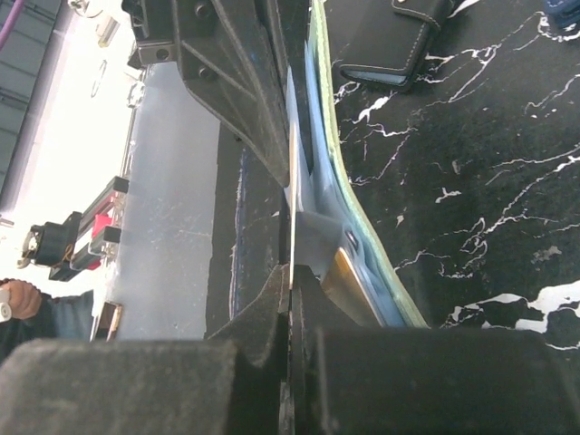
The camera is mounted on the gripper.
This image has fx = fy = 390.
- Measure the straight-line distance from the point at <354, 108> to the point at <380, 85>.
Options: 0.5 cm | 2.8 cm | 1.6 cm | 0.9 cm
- 2.8 cm
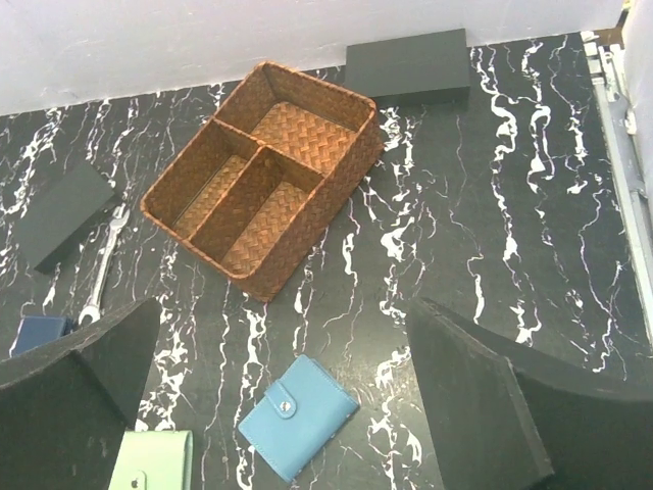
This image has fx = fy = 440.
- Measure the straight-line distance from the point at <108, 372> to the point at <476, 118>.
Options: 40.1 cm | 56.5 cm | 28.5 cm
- 56.5 cm
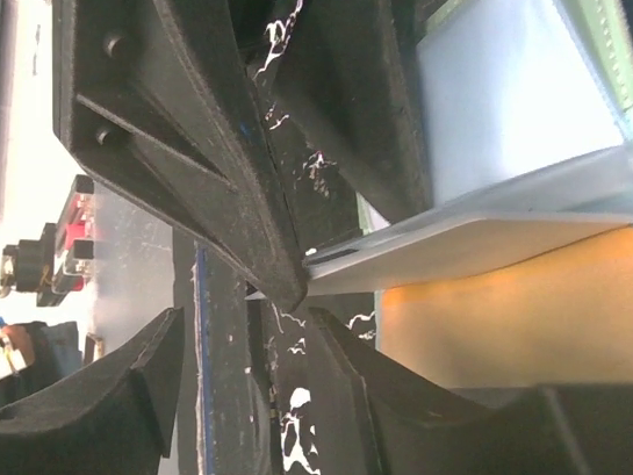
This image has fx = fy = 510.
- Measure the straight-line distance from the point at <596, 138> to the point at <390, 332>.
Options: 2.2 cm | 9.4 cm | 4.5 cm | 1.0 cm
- 9.4 cm
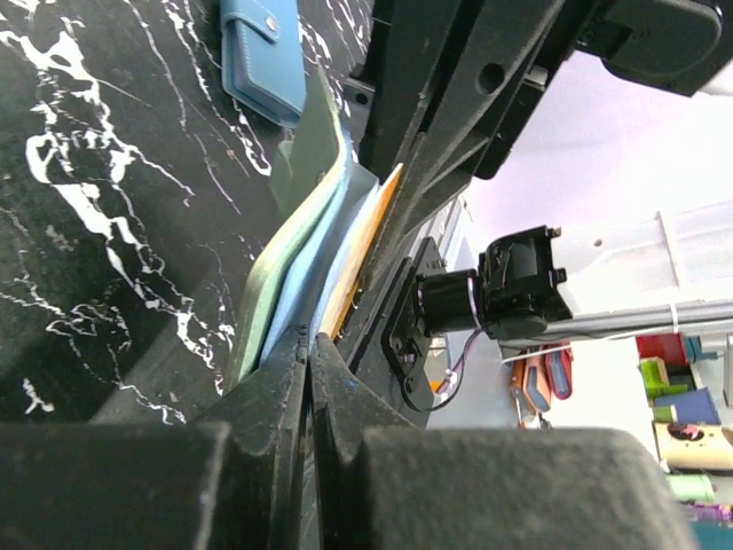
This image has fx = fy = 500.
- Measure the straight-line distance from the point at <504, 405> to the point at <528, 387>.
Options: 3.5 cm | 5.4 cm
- 5.4 cm
